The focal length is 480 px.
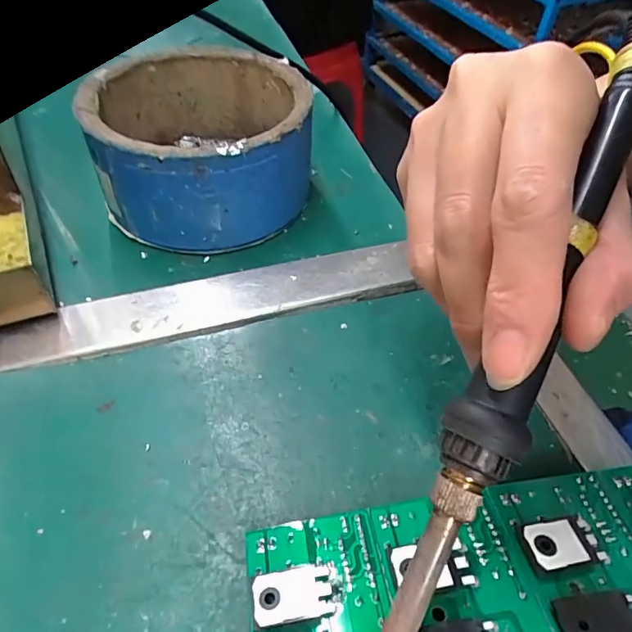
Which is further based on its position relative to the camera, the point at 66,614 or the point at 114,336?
the point at 114,336

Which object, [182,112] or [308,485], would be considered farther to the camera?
[182,112]

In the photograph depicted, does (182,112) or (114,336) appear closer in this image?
(114,336)

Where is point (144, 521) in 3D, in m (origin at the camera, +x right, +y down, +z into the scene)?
(-0.064, 0.077, 0.180)

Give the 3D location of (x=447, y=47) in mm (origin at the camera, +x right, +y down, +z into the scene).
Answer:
(451, -920, 1649)

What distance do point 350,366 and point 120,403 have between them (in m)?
0.104

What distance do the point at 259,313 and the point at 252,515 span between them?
0.315 ft

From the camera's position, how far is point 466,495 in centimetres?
12.6

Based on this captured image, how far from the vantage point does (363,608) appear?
0.149 metres

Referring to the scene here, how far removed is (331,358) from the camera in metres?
0.228

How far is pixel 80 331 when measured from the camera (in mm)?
228

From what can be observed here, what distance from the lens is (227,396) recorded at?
216mm

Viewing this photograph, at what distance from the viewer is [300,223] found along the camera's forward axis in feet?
0.938

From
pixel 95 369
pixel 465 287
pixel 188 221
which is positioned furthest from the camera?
pixel 188 221

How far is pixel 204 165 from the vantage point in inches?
8.72

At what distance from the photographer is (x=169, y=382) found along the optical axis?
0.714 ft

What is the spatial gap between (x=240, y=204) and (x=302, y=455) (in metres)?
0.127

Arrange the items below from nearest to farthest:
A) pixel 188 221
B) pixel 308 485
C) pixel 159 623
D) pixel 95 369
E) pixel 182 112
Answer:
pixel 159 623 < pixel 308 485 < pixel 95 369 < pixel 188 221 < pixel 182 112

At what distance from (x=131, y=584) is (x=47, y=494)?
0.050 meters

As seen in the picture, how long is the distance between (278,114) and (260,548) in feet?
0.809

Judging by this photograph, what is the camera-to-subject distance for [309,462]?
197 millimetres

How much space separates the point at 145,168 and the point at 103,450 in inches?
5.00

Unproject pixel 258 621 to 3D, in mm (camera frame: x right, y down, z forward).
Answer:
(-17, 91, 143)
